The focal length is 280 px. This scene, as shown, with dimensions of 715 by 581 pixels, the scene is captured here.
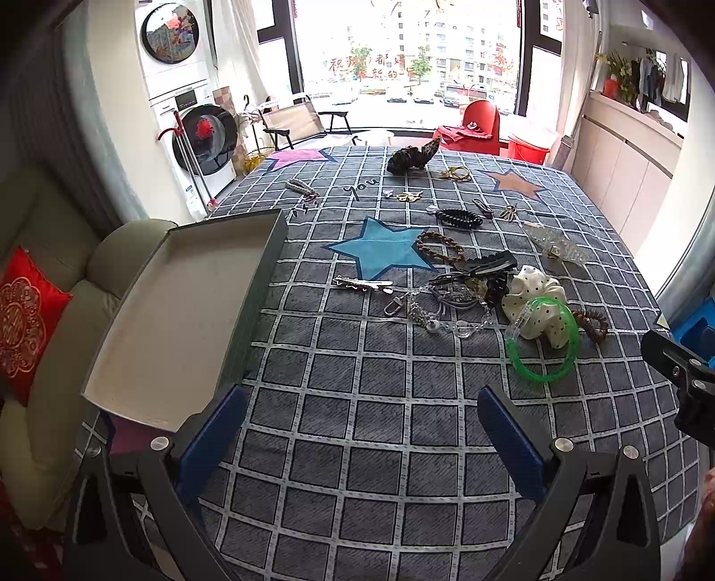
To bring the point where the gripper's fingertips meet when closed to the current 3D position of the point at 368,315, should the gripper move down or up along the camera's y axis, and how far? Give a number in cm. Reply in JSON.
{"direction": "up", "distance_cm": 2.6}

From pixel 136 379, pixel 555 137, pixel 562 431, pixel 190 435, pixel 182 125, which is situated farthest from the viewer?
pixel 555 137

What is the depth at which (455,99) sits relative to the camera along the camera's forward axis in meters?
1.585

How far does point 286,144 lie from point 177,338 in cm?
152.2

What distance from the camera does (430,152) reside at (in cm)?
42.5

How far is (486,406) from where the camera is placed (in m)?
0.096

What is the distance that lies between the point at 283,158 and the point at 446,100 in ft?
5.897

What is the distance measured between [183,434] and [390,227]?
13.15 inches

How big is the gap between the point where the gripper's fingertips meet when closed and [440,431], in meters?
0.103

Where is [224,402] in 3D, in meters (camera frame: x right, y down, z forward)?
(-0.050, 0.036, 0.089)

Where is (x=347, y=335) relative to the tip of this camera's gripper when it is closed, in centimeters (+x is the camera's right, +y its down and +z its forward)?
(-1.1, -0.8, 12.0)

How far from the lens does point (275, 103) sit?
4.445 ft

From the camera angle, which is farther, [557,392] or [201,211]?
[201,211]

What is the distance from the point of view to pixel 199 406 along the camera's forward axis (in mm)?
209

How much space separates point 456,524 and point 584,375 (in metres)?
0.183

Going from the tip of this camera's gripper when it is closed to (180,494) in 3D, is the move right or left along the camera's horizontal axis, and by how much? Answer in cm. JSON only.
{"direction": "left", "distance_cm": 4.8}

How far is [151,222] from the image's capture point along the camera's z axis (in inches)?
21.53

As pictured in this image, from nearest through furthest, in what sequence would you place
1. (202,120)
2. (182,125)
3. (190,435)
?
(190,435), (182,125), (202,120)

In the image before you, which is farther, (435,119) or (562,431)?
(435,119)

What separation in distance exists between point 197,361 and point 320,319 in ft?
0.438

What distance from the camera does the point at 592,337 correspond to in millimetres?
213

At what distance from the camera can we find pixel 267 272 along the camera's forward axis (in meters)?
0.292

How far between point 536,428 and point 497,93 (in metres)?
2.370

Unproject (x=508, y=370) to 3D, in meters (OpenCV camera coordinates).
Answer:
(0.130, 0.057, 0.214)

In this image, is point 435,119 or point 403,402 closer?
point 403,402

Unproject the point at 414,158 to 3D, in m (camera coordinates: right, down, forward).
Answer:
(0.097, -0.268, 0.446)

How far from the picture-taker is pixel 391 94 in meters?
1.656
